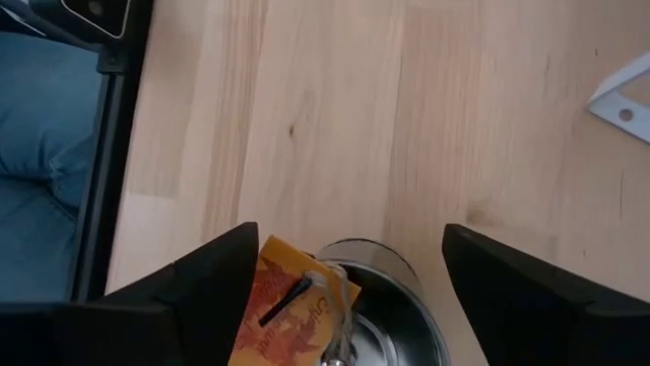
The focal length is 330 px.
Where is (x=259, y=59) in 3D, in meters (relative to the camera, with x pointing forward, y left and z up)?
(0.223, 0.044, 0.083)

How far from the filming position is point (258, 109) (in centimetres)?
22.0

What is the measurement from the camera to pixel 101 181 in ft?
0.778

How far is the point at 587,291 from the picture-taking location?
0.063m

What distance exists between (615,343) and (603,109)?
0.585 feet

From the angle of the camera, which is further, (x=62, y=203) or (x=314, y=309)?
(x=62, y=203)

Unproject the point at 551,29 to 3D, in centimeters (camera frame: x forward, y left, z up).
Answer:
(18.7, -13.1, 8.7)

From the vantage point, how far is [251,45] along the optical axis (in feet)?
0.741

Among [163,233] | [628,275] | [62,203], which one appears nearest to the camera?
[628,275]

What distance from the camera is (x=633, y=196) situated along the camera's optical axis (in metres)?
0.172

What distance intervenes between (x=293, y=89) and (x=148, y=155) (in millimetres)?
114

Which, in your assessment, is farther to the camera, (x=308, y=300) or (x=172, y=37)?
(x=172, y=37)

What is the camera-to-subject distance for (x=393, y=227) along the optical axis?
0.195m

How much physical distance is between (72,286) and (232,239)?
8.70 inches

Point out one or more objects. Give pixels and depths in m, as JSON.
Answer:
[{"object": "tin can", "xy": [359, 306], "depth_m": 0.105}]

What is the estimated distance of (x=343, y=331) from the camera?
0.307 ft

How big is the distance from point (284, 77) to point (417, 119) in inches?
3.56

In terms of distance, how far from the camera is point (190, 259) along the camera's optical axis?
7.7 cm
